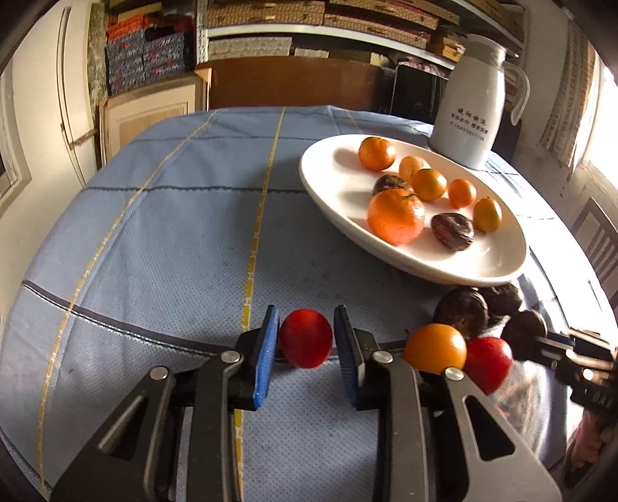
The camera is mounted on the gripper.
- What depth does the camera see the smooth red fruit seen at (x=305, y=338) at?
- 11.0 cm
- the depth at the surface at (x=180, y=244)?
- 17.8 cm
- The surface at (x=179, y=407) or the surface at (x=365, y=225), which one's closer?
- the surface at (x=179, y=407)
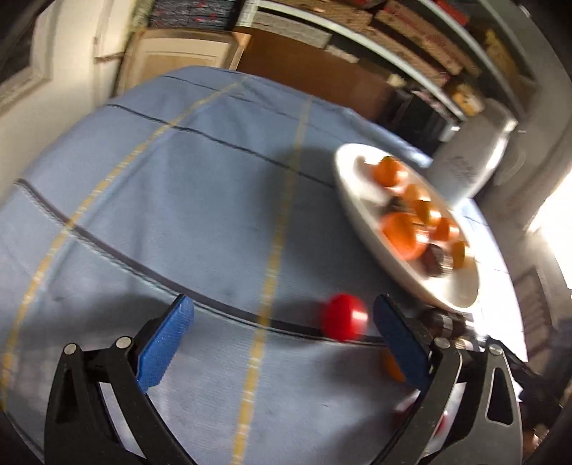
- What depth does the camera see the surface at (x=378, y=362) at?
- 13.4 cm
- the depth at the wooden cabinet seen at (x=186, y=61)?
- 74.7 cm
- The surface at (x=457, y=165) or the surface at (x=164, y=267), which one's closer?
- the surface at (x=164, y=267)
